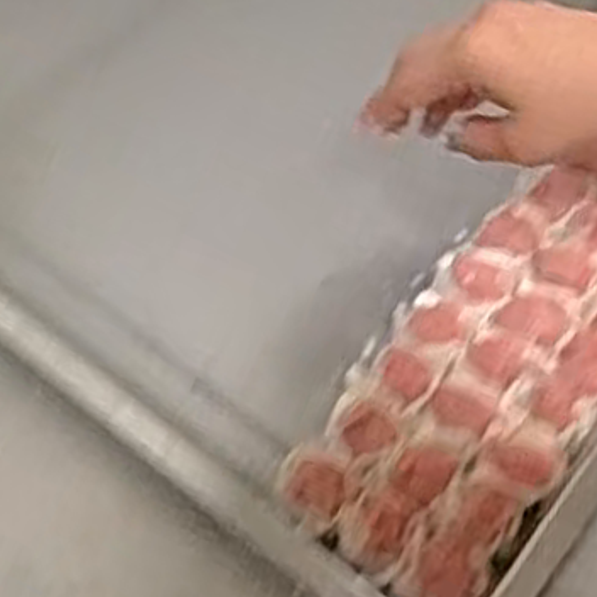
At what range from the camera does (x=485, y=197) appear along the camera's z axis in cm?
59.0

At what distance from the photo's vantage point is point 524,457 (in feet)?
1.668

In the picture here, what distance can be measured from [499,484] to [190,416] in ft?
0.465

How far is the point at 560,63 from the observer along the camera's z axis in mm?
439

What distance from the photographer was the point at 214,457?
20.10 inches

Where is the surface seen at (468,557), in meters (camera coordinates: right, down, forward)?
(0.068, 0.103, 0.493)

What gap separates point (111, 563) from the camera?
52.3 cm

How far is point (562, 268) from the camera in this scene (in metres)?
0.544

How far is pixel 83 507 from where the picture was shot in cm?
53.5

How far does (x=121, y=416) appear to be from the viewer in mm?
505

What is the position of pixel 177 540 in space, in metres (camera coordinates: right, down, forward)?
(-0.054, 0.105, 0.528)

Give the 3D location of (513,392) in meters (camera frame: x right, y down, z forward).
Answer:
(0.091, 0.039, 0.520)

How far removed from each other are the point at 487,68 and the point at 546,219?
12.2cm

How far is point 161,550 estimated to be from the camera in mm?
526
